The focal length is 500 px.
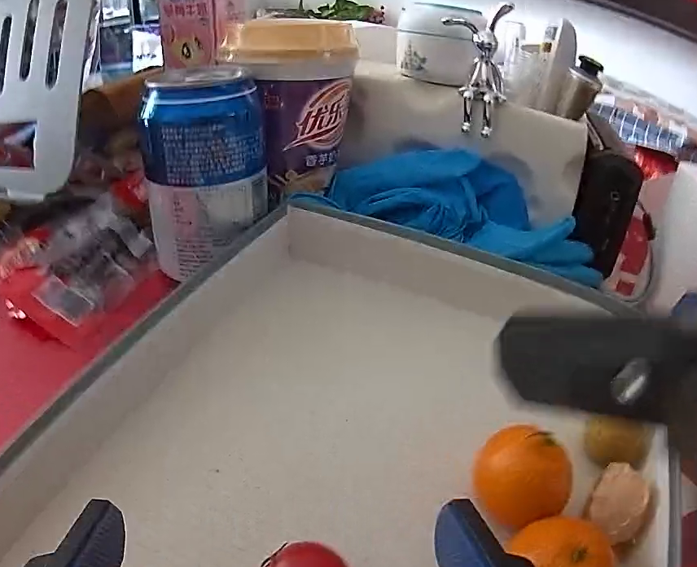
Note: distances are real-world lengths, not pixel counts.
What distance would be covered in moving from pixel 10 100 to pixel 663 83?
68.50 inches

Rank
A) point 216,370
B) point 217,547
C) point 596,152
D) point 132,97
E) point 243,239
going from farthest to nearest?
point 132,97
point 596,152
point 243,239
point 216,370
point 217,547

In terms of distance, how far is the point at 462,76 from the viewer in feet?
0.815

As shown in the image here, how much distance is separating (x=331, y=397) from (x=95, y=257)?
0.138 m

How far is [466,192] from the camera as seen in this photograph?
0.827ft

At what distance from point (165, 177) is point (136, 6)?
1.870m

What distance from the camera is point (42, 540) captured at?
0.114 metres

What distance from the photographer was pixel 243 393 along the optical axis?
17.6cm

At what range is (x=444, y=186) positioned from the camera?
0.253 meters

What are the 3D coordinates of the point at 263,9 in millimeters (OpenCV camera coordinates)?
(-271, -1029, 1646)

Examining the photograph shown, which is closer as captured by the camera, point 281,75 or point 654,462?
point 654,462

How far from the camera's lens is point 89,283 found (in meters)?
0.215

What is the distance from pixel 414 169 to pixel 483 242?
0.168 feet

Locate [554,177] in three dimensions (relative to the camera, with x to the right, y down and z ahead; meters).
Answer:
(0.113, -0.061, 0.255)

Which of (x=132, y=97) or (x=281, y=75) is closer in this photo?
(x=281, y=75)

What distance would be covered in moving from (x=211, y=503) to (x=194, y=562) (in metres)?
0.021

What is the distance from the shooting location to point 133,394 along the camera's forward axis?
16.0 centimetres

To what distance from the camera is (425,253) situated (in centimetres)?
22.9

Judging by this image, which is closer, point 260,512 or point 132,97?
point 260,512

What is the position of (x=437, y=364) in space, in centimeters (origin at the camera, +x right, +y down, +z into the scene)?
(3.6, 3.2, 19.8)

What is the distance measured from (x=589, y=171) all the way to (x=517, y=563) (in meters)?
0.233

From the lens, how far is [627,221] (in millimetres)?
253

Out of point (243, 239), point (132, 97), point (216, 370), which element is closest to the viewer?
point (216, 370)
